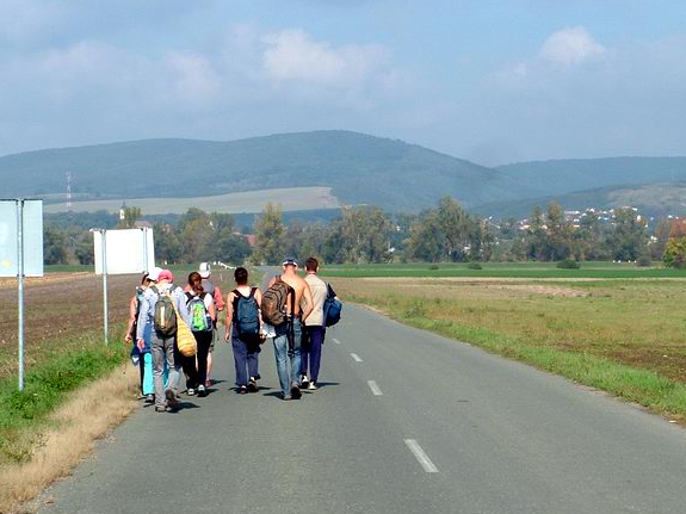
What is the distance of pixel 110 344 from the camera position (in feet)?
83.0

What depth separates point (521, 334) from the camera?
34.4 m

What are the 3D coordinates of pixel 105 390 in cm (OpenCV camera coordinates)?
(-348, 196, 1680)

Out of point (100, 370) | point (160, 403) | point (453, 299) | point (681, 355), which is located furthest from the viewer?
point (453, 299)

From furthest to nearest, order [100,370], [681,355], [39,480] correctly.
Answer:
1. [681,355]
2. [100,370]
3. [39,480]

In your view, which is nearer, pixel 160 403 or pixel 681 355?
pixel 160 403

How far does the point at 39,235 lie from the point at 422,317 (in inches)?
1034

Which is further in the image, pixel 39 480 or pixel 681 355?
pixel 681 355

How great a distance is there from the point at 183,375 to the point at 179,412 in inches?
183

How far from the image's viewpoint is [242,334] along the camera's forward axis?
1690cm

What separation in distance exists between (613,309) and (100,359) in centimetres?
4055

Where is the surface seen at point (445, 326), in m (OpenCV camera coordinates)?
(3.14, 2.12, 35.01)

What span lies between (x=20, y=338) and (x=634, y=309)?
4570 centimetres

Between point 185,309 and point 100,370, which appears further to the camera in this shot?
point 100,370

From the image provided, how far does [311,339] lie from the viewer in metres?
17.3

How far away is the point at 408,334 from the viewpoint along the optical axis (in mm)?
32233

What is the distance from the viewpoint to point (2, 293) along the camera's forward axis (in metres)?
75.4

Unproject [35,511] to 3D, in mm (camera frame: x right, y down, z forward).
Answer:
(-2420, 1998, 9028)

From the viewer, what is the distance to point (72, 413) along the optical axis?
1424 cm

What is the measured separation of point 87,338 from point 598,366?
13.8 meters

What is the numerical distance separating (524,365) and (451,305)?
32802 millimetres

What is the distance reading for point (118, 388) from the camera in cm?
1728

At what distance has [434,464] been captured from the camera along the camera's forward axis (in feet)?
35.5
